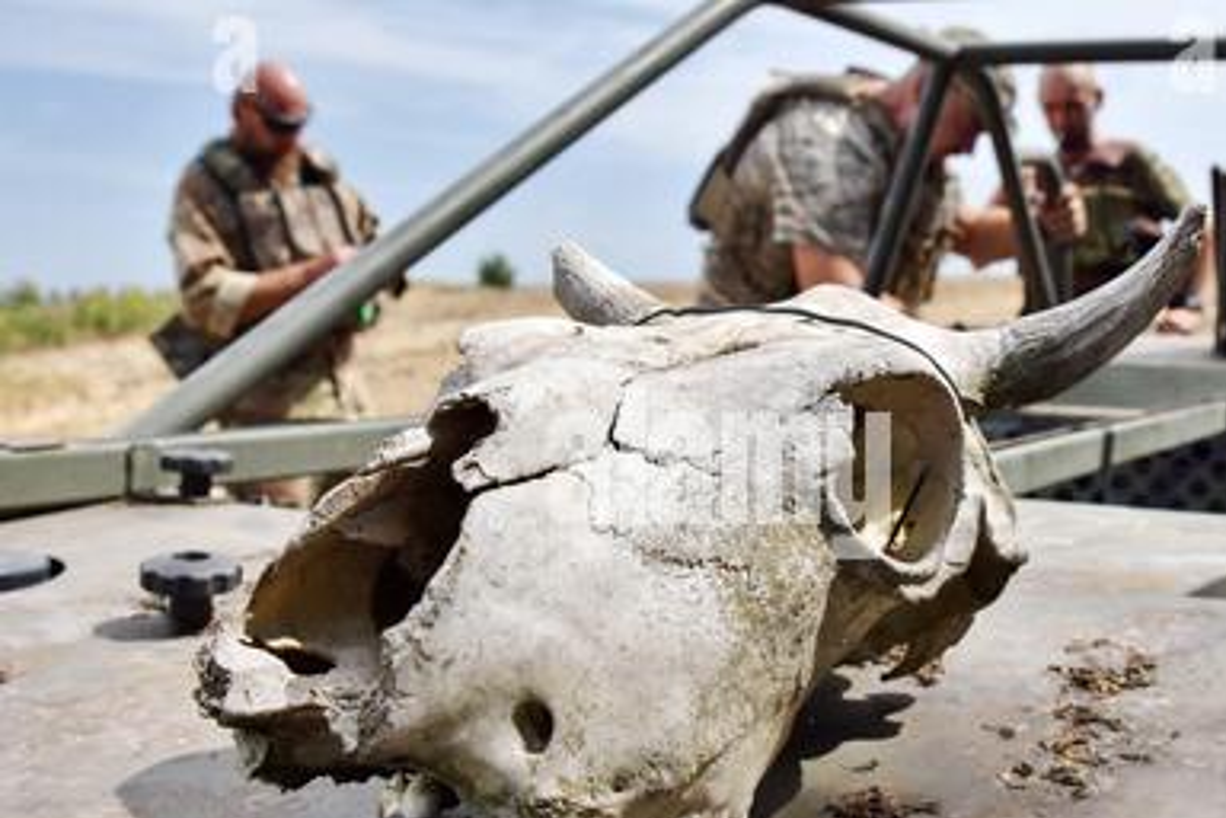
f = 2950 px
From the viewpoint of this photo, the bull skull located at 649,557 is 1.34 metres away.
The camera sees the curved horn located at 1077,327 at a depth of 1.57 metres.
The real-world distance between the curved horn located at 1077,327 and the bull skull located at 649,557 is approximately 0.34 metres.
